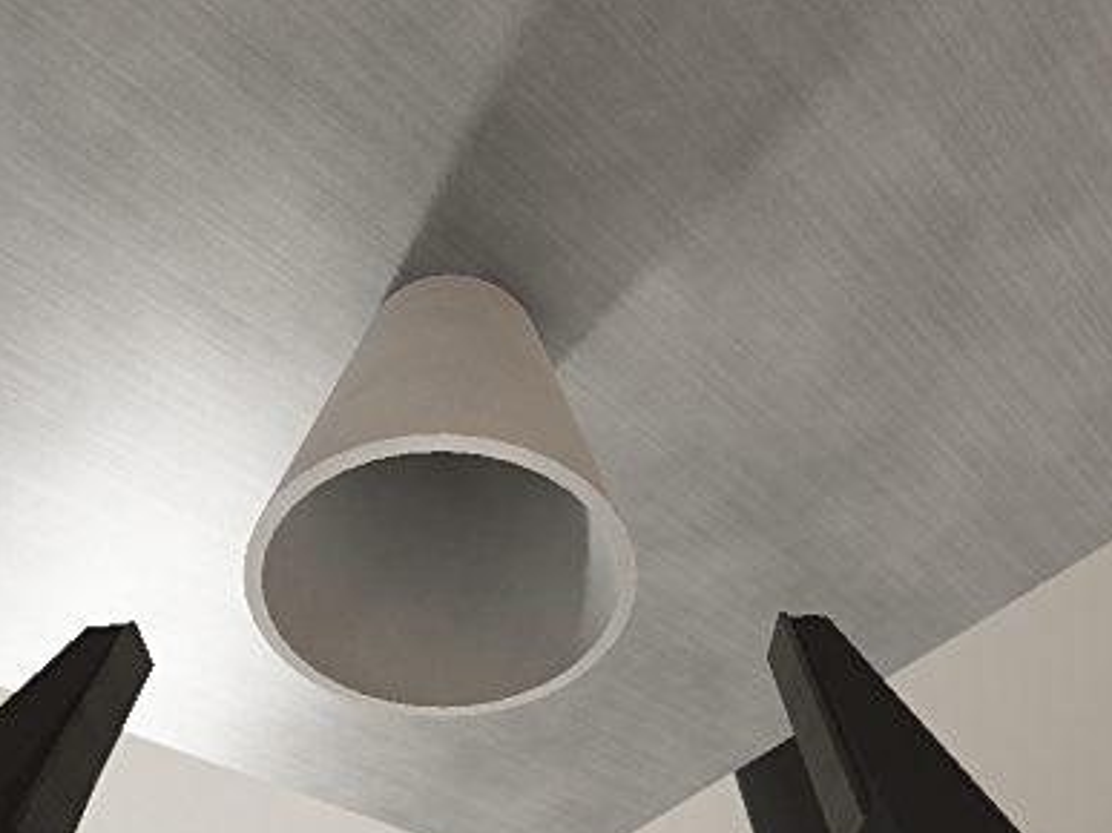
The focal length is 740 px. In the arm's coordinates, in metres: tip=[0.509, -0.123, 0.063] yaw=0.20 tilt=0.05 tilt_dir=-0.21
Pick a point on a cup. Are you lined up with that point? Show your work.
Cup: pixel (443, 532)
Going straight down, the gripper lands at: (464, 378)
Error right in the image ≈ -0.006 m
Error up in the image ≈ -0.020 m
Image right, in the arm's axes = (cos(yaw), sin(yaw)) = (cos(0.20), sin(0.20)) = (0.980, 0.199)
Image up, in the arm's axes = (-sin(yaw), cos(yaw)) = (-0.199, 0.980)
Move = error right · image right + error up · image up = -0.006 · (0.980, 0.199) + (-0.020) · (-0.199, 0.980) = (-0.002, -0.021) m
New position = tip + move = (0.509, -0.123) + (-0.002, -0.021) = (0.507, -0.144) m
Length of the move = √((-0.002)² + (-0.021)²) = 0.021 m
Lined up (within 0.02 m)? 0.021 ≥ 0.02, so no
